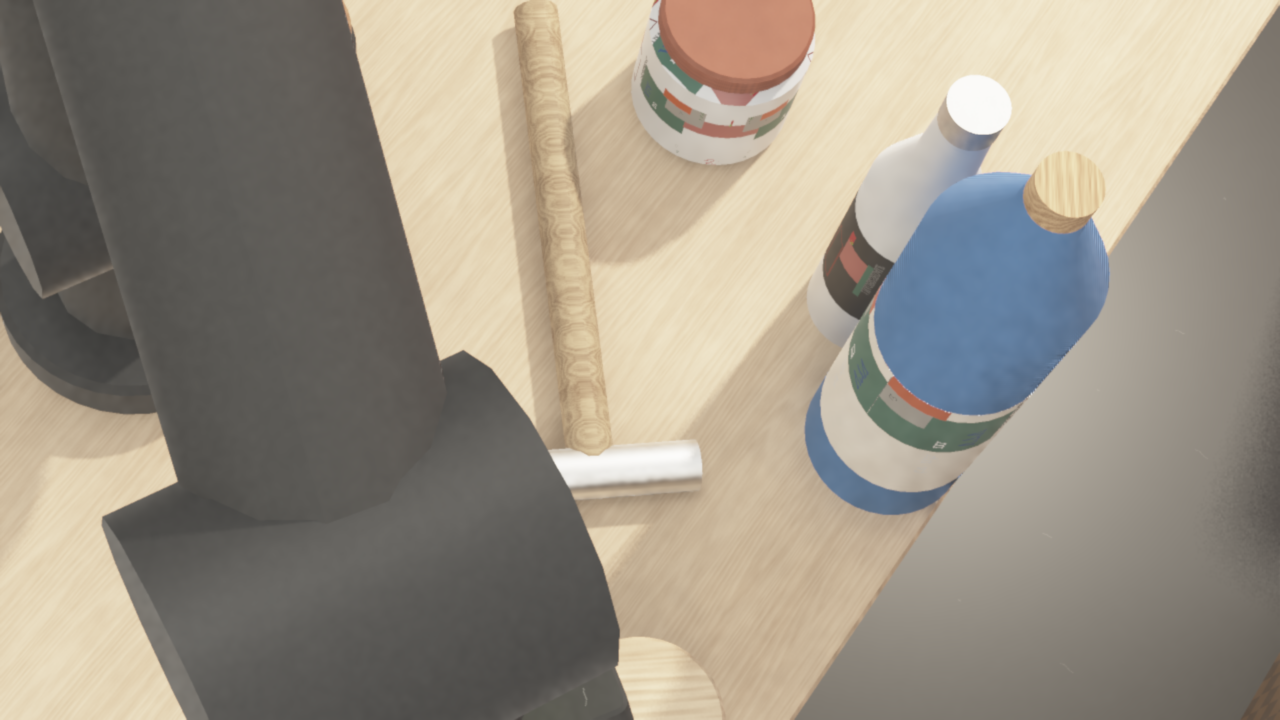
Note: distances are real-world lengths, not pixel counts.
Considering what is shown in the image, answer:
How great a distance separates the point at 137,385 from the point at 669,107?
0.316 metres

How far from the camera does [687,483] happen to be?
114.9 centimetres

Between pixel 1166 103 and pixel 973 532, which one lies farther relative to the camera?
pixel 973 532

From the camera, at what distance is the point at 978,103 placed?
1011 mm

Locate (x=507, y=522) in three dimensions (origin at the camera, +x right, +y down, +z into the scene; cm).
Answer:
(-3.6, 4.5, 61.5)

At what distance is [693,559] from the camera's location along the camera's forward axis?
1.156m

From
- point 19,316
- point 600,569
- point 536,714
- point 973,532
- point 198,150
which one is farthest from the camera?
point 973,532

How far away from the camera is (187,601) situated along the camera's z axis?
59.4 centimetres

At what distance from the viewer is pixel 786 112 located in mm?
1217

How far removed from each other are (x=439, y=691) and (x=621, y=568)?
0.535 meters

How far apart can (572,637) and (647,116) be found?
2.071ft

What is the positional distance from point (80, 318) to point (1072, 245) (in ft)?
1.626

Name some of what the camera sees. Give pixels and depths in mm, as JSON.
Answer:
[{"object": "jar", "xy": [721, 74], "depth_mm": 1153}, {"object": "bottle", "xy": [902, 201], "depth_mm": 1070}]

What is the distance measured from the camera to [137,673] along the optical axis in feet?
3.589

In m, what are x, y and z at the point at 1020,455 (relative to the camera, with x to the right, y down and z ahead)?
(0.322, 0.081, 1.890)

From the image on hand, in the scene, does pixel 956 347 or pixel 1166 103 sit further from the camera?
pixel 1166 103

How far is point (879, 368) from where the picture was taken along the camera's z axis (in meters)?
1.050

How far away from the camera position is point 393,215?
0.623 m
